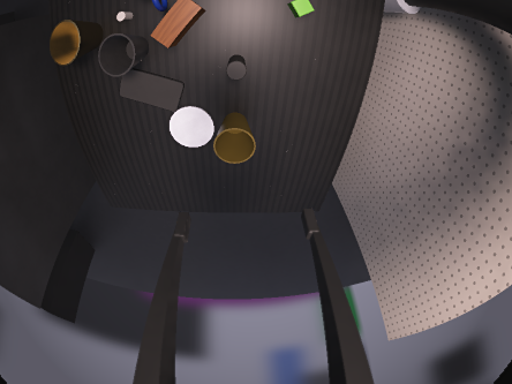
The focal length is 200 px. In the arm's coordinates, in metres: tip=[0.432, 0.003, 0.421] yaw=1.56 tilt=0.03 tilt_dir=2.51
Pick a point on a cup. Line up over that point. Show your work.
Cup: pixel (234, 140)
Going straight down, the gripper lands at: (240, 77)
Gap right in the image ≈ -0.016 m
Gap up in the image ≈ -0.129 m
Image right, in the arm's axes = (cos(yaw), sin(yaw)) = (cos(1.56), sin(1.56)) = (0.011, 1.000)
Image up, in the arm's axes = (-sin(yaw), cos(yaw)) = (-1.000, 0.011)
Move = gap right × image right + gap up × image up = -0.016 × (0.011, 1.000) + (-0.129) × (-1.000, 0.011) = (0.129, -0.017) m
Goal = tip + move = (0.432, 0.003) + (0.129, -0.017) = (0.561, -0.014) m
Distance to move = √(0.129² + (-0.017)²) = 0.130 m
Lined up before moving (within 0.02 m)? 0.130 ≥ 0.02, so no
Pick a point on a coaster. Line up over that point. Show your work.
Coaster: pixel (192, 126)
Going straight down, the gripper lands at: (240, 77)
Gap right in the image ≈ -0.109 m
Gap up in the image ≈ -0.101 m
Image right, in the arm's axes = (cos(yaw), sin(yaw)) = (cos(1.56), sin(1.56)) = (0.011, 1.000)
Image up, in the arm's axes = (-sin(yaw), cos(yaw)) = (-1.000, 0.011)
Move = gap right × image right + gap up × image up = -0.109 × (0.011, 1.000) + (-0.101) × (-1.000, 0.011) = (0.100, -0.110) m
Goal = tip + move = (0.432, 0.003) + (0.100, -0.110) = (0.532, -0.107) m
Distance to move = √(0.100² + (-0.110)²) = 0.149 m
Lined up before moving (within 0.02 m)? 0.149 ≥ 0.02, so no
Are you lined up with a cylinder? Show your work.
Cylinder: pixel (236, 67)
Going straight down, the gripper lands at: (240, 77)
Gap right in the image ≈ -0.004 m
Gap up in the image ≈ 0.036 m
Image right, in the arm's axes = (cos(yaw), sin(yaw)) = (cos(1.56), sin(1.56)) = (0.011, 1.000)
Image up, in the arm's axes = (-sin(yaw), cos(yaw)) = (-1.000, 0.011)
Move = gap right × image right + gap up × image up = -0.004 × (0.011, 1.000) + 0.036 × (-1.000, 0.011) = (-0.036, -0.004) m
Goal = tip + move = (0.432, 0.003) + (-0.036, -0.004) = (0.396, -0.001) m
Distance to move = √((-0.036)² + (-0.004)²) = 0.036 m
Lined up (within 0.02 m)? 0.036 ≥ 0.02, so no
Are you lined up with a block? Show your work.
Block: pixel (178, 22)
Going straight down, the gripper lands at: (240, 77)
Gap right in the image ≈ -0.097 m
Gap up in the image ≈ 0.118 m
Image right, in the arm's axes = (cos(yaw), sin(yaw)) = (cos(1.56), sin(1.56)) = (0.011, 1.000)
Image up, in the arm's axes = (-sin(yaw), cos(yaw)) = (-1.000, 0.011)
Move = gap right × image right + gap up × image up = -0.097 × (0.011, 1.000) + 0.118 × (-1.000, 0.011) = (-0.119, -0.096) m
Goal = tip + move = (0.432, 0.003) + (-0.119, -0.096) = (0.313, -0.093) m
Distance to move = √((-0.119)² + (-0.096)²) = 0.153 m
Lined up (within 0.02 m)? 0.153 ≥ 0.02, so no
